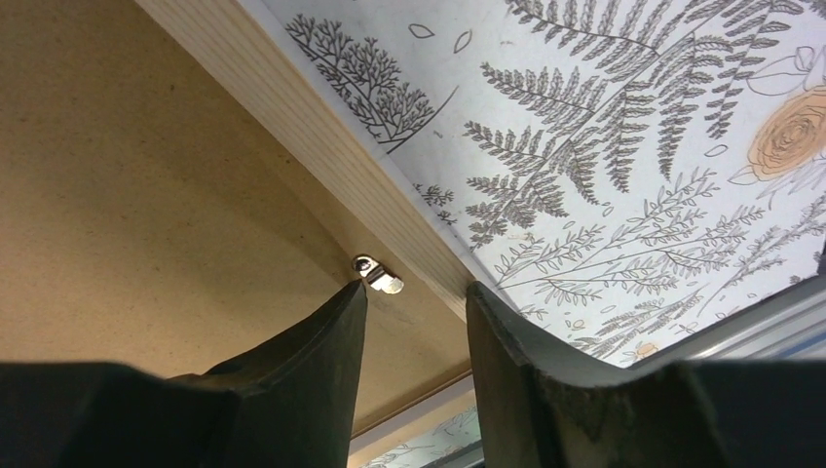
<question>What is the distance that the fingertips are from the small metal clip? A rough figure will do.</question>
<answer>13 millimetres</answer>
